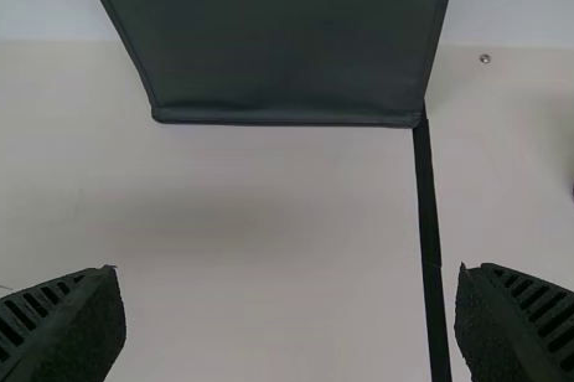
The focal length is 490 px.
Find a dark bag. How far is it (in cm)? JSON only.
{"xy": [237, 36], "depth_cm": 43.6}
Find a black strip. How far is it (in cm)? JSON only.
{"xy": [424, 168], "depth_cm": 51.7}
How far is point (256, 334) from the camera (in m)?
0.44
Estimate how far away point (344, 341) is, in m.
0.44
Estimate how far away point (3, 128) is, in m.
0.53
